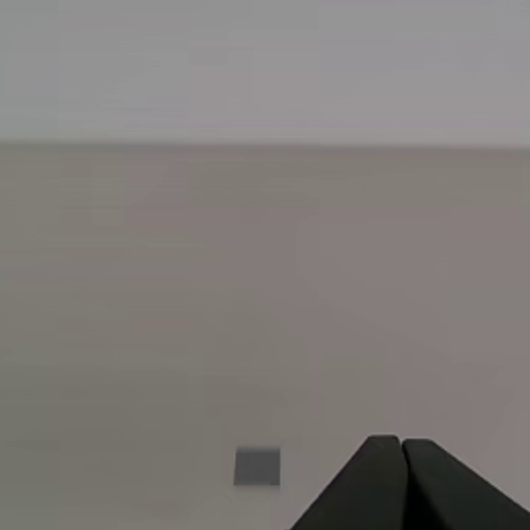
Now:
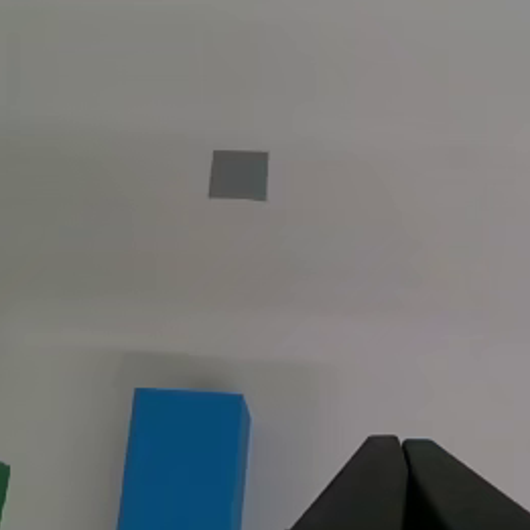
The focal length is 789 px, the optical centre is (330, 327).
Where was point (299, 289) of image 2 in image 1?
out of view
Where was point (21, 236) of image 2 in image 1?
[81, 521]
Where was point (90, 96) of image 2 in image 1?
[139, 406]
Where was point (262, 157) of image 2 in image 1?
[276, 449]
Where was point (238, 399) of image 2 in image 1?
out of view
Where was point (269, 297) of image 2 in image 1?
out of view
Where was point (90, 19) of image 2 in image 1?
[140, 346]
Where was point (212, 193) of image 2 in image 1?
[236, 481]
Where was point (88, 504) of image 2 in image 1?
out of view
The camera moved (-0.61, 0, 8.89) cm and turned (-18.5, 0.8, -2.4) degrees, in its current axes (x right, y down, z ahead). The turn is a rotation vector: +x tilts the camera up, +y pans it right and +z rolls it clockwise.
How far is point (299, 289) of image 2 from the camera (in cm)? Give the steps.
In image 1: out of view, so can't triangulate
Depth ~ 34.0 cm
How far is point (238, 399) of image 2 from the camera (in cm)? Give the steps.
In image 1: out of view, so can't triangulate
Depth ~ 28.5 cm
